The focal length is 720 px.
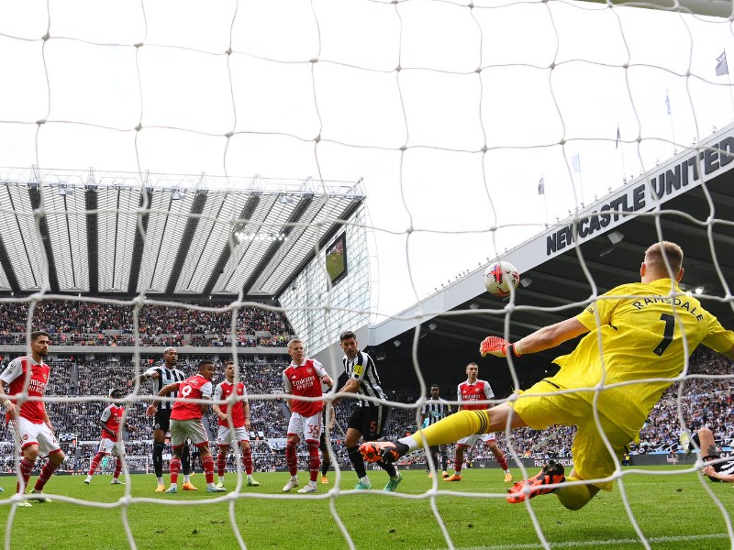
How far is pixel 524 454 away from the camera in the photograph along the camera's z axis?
23.1 metres

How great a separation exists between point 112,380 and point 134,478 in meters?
19.9

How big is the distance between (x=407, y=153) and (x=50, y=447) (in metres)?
4.68

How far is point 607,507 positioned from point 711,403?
17002 mm

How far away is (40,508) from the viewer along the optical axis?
616cm

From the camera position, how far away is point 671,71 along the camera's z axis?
4.17 metres

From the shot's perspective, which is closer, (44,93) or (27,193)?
(44,93)

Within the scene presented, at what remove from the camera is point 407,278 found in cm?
380

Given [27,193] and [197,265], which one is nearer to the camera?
[27,193]

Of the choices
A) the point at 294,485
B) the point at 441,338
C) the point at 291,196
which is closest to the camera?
the point at 294,485

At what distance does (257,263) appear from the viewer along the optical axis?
29.3 metres

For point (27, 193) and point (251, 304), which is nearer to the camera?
point (251, 304)

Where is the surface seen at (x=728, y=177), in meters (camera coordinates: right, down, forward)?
(7.68, -2.08, 15.47)

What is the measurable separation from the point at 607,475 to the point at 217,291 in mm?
36013

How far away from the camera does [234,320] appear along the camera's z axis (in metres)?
3.69

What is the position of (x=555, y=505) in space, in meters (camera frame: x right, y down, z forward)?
(1.44, 1.76, 5.53)

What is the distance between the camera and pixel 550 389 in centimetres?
360

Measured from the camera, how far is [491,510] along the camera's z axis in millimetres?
5402

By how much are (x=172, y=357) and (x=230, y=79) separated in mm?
5188

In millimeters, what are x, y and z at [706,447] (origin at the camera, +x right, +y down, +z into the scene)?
(3690, 1878, 7894)

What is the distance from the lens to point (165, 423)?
879cm

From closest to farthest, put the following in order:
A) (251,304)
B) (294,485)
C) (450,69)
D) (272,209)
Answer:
(251,304) < (450,69) < (294,485) < (272,209)

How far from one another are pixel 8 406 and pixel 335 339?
81.9 feet
